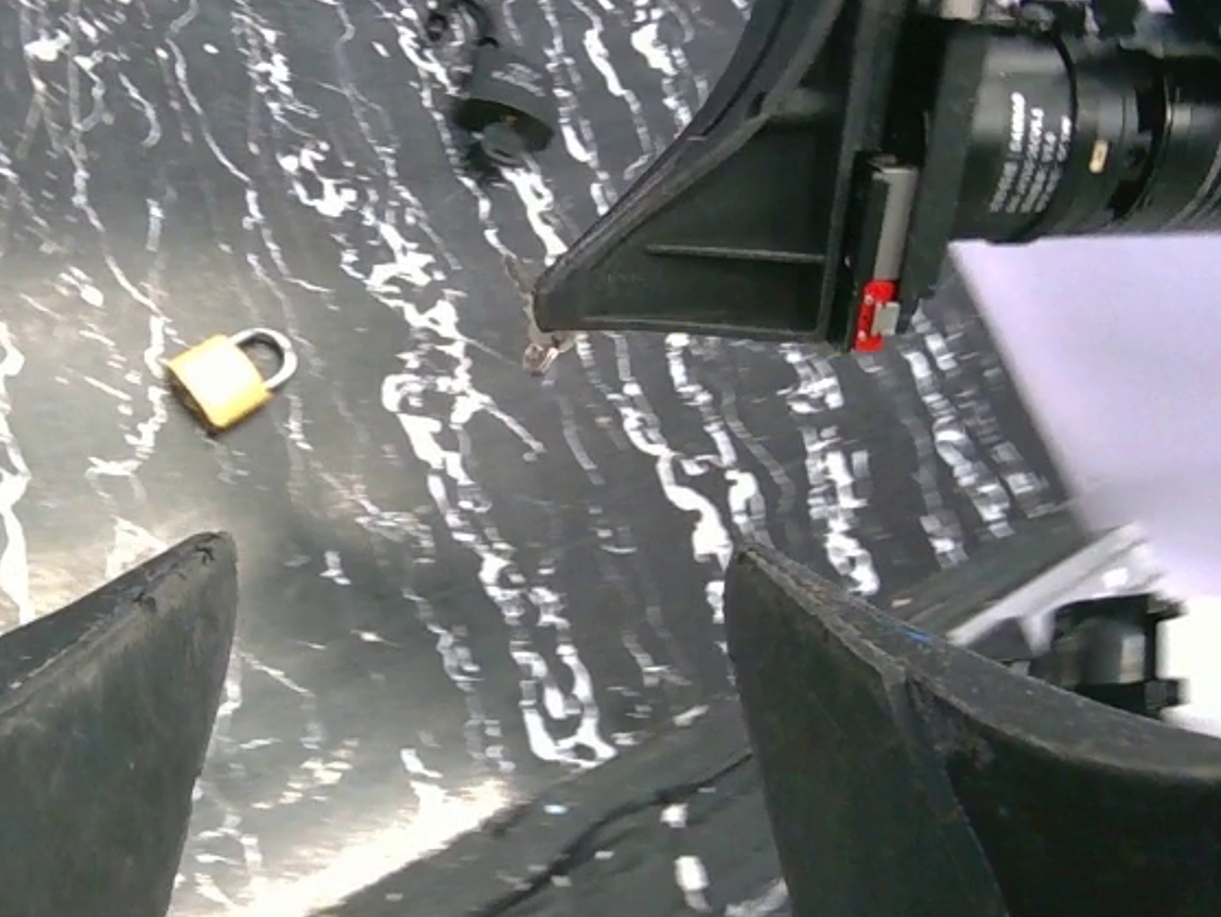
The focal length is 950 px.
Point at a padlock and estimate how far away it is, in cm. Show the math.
Pixel: (219, 384)
Opposite edges: (217, 334), (255, 411)
Apparent size = √((255 − 217)² + (411 − 334)²) = 86 px
True size ≈ 3.9 cm
Distance = focal length × true size ÷ apparent size = 950 × 3.9 ÷ 86 = 43.1 cm
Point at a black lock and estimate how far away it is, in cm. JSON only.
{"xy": [504, 110], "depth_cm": 54.3}
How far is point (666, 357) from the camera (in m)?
0.575
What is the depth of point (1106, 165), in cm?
24.0
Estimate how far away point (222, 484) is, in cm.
42.1
